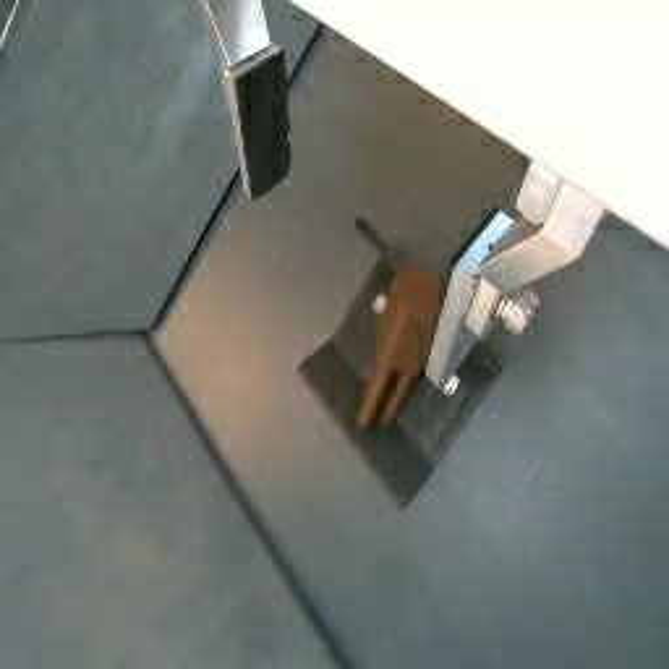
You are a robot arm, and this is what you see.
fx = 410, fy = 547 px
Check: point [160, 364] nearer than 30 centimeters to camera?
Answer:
No.
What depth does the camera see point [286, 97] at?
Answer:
About 14.9 centimeters.
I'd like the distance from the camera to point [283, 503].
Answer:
About 37.8 centimeters.
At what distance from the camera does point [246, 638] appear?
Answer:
About 33.4 centimeters.
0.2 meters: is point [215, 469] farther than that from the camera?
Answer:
Yes.
